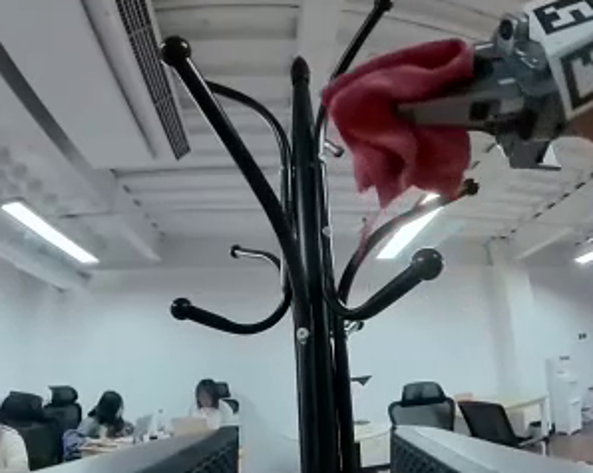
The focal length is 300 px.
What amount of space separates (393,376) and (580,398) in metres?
2.77

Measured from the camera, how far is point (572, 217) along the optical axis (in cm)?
276.6

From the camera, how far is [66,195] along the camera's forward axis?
2.62 meters

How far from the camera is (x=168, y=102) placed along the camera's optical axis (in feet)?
5.13

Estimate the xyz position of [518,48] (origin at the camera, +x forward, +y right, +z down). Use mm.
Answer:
(199, 178, -164)

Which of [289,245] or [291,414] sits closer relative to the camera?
[289,245]

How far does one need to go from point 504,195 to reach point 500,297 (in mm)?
1597

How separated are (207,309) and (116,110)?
2387mm

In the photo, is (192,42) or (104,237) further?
(104,237)

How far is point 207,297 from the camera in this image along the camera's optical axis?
3.40m

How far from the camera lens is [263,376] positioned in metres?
3.04

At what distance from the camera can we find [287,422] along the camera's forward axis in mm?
2853

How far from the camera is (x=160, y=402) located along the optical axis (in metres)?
2.84

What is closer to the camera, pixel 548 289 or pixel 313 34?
pixel 313 34

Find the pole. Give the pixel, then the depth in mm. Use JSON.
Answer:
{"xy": [311, 384], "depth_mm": 228}

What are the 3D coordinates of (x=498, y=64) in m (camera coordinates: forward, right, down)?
(0.215, 0.167, -0.153)

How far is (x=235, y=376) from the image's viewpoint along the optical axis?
3.03m

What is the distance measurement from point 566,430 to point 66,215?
21.782 feet
